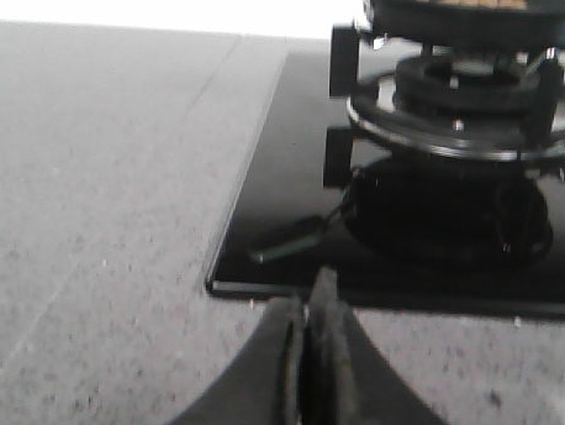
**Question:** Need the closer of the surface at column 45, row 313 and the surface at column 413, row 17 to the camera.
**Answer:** surface at column 45, row 313

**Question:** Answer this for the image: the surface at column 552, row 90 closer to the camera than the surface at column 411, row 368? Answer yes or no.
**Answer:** No

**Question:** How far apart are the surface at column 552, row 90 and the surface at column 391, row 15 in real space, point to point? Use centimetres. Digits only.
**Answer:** 10.5

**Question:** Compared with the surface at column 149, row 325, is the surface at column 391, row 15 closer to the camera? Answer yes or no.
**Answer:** No

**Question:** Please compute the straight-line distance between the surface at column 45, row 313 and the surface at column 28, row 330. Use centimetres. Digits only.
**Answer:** 1.1

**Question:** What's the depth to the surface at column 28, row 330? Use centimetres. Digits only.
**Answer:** 23.1

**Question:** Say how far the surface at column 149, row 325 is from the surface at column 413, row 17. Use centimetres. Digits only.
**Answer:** 23.9

